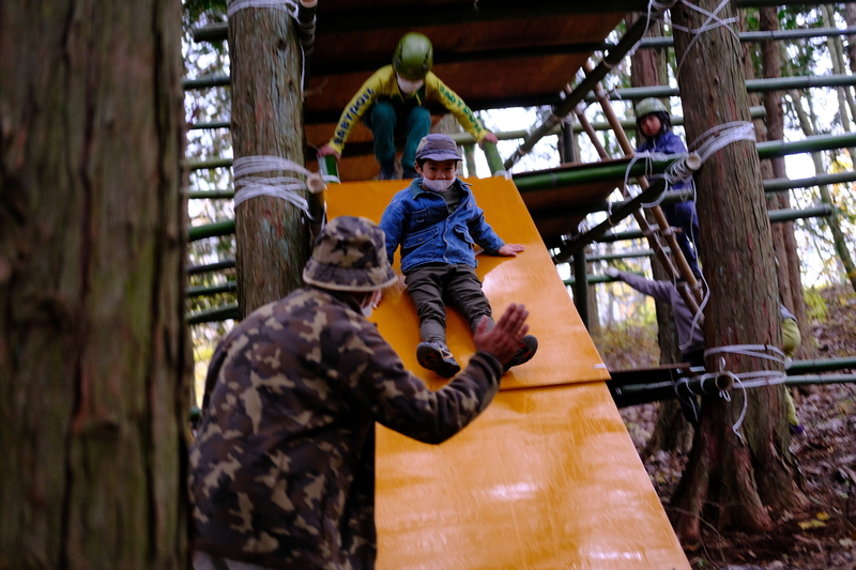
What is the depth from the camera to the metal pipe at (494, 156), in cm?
500.0
